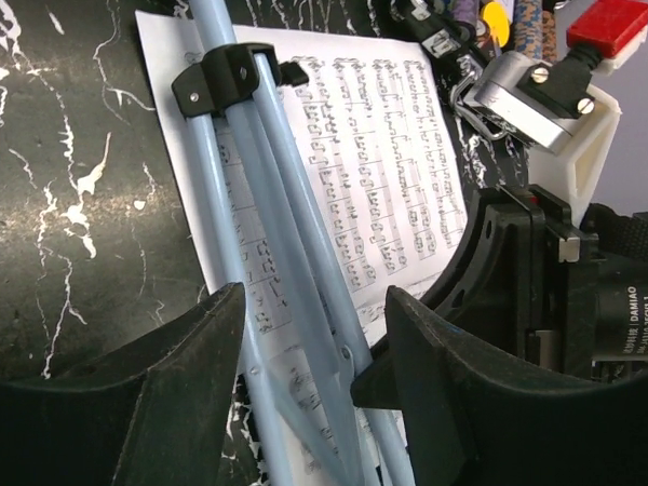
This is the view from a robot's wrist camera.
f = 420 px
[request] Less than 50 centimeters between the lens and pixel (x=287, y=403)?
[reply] Yes
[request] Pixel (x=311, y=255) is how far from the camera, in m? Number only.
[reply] 0.227
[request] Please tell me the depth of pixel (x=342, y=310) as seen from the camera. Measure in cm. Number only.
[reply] 22.5
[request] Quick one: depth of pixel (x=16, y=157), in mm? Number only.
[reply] 188
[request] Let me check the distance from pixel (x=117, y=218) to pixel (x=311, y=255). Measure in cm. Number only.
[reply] 10.1
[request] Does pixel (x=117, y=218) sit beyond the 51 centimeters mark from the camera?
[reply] No
